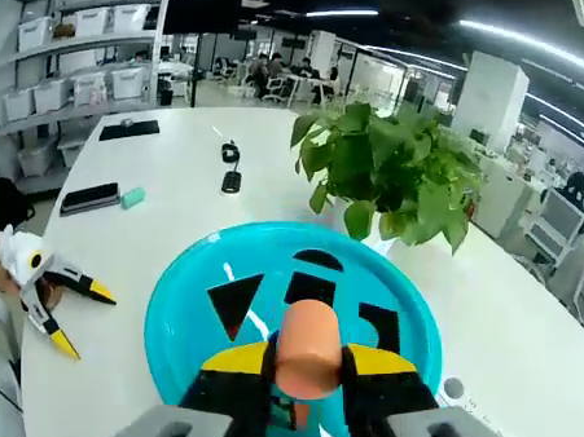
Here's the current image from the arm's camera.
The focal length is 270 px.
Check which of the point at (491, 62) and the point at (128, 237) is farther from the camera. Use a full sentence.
Between the point at (491, 62) and the point at (128, 237), the greater distance from the camera belongs to the point at (491, 62).
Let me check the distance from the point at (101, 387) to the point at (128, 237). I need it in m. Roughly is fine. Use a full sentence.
The distance of the point at (101, 387) from the point at (128, 237) is about 0.31 m.
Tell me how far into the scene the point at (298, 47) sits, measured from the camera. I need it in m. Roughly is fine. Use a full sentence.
The point at (298, 47) has a depth from the camera of 5.69 m.
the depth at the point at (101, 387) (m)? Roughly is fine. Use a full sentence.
The z-distance from the camera to the point at (101, 387) is 0.23 m.
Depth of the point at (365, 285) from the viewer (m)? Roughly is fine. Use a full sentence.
The point at (365, 285) appears at a camera distance of 0.21 m.
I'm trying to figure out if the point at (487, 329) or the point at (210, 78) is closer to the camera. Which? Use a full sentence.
Looking at the point at (487, 329) and the point at (210, 78), what sits nearer the lens is the point at (487, 329).
